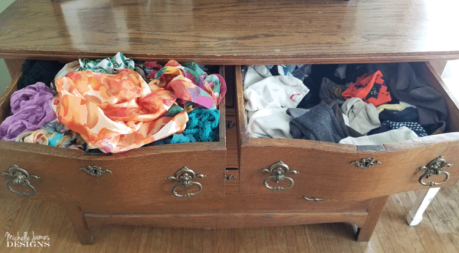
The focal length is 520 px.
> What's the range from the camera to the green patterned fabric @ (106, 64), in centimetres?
124.7
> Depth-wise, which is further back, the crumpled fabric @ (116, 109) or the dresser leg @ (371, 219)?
dresser leg
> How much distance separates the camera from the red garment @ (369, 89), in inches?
55.5
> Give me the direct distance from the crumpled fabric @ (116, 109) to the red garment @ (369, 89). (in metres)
0.685
